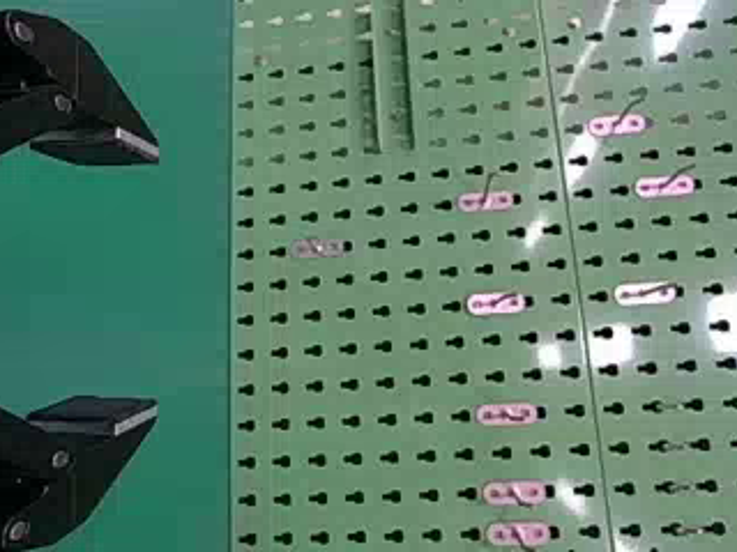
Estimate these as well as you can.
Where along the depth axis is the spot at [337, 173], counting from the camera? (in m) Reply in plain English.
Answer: Along the camera's viewing axis, the spot at [337, 173] is 0.770 meters out.
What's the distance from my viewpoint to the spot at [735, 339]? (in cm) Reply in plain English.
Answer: From the viewpoint of this photo, the spot at [735, 339] is 64.8 centimeters away.
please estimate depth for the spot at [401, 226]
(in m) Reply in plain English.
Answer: The camera is separated from the spot at [401, 226] by 0.740 meters.
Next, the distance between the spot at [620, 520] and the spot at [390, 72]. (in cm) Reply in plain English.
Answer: A string stretched from the spot at [620, 520] to the spot at [390, 72] would measure 71.7 centimeters.
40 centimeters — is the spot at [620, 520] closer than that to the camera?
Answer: no
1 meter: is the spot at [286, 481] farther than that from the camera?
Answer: no
